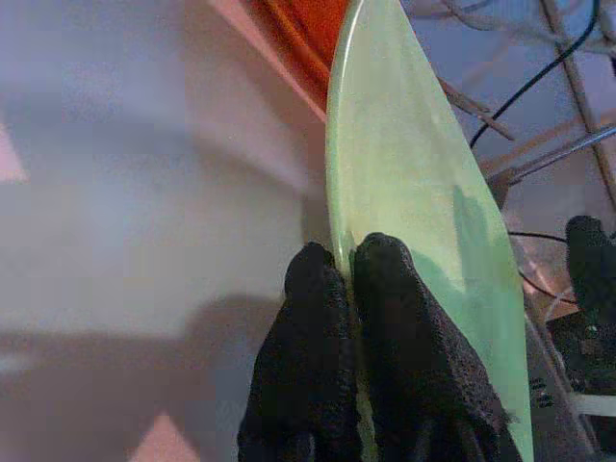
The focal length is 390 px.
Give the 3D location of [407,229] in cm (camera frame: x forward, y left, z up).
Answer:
(16.1, -4.0, 0.1)

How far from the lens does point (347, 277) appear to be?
8.8cm

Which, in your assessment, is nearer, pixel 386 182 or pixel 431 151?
pixel 386 182

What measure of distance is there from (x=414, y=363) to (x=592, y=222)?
24.9 centimetres

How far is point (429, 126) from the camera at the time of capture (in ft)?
0.570

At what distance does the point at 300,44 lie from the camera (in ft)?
0.755

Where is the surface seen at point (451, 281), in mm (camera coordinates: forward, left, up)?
(184, -67, -23)

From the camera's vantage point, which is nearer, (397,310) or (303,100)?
(397,310)

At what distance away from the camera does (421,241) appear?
6.70 inches

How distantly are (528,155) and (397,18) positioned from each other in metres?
0.509

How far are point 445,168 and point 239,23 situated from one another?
0.429 feet

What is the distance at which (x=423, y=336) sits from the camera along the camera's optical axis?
0.065 metres

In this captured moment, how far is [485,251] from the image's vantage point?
0.211m

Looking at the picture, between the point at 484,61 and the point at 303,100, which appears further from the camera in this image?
the point at 484,61

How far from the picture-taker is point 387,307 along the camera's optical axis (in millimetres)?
72

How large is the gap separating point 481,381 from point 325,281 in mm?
31

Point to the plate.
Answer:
(413, 192)

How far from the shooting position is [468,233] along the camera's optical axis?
0.202 metres
